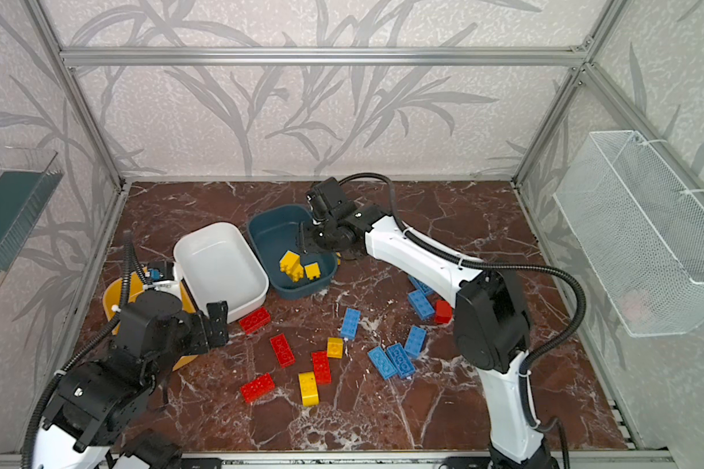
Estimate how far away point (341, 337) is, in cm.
92.2
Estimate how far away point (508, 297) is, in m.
0.550
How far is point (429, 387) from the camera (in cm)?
85.9
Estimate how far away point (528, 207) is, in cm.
122.3
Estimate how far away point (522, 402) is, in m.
0.590
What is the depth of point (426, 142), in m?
1.188
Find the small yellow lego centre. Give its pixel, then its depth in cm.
(334, 350), 89.6 cm
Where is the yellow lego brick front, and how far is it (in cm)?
(308, 384), 84.5 cm
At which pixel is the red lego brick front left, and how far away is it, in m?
(262, 385), 0.844 m
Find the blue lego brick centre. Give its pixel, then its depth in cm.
(351, 323), 93.5 cm
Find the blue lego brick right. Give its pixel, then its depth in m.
(414, 343), 0.903 m
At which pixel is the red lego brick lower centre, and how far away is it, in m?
(322, 366), 0.863 m
